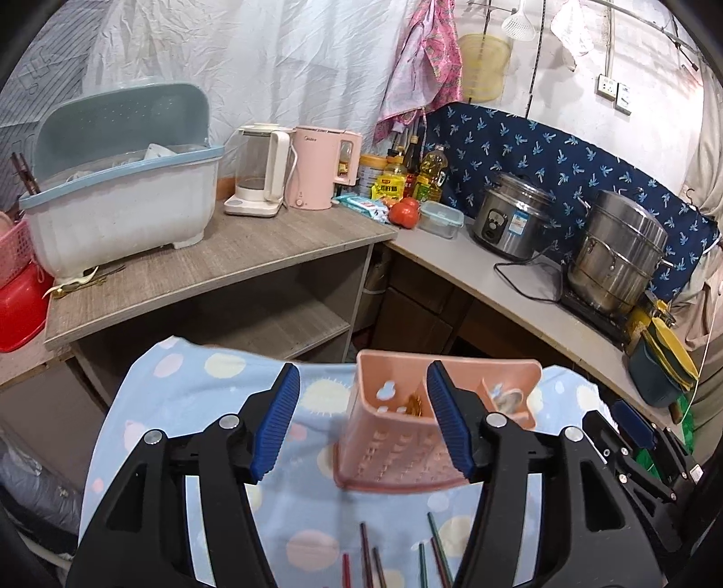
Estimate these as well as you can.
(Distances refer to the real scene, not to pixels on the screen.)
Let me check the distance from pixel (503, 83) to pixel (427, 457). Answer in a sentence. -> Taking depth into account, pixel (503, 83) and pixel (427, 457) are 1401 mm apart.
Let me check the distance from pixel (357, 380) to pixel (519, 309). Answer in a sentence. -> Taking depth into account, pixel (357, 380) and pixel (519, 309) are 531 mm apart.
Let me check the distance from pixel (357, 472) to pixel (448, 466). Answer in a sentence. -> Taking depth into account, pixel (357, 472) and pixel (448, 466) are 84 mm apart.
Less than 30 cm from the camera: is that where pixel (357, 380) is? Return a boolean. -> true
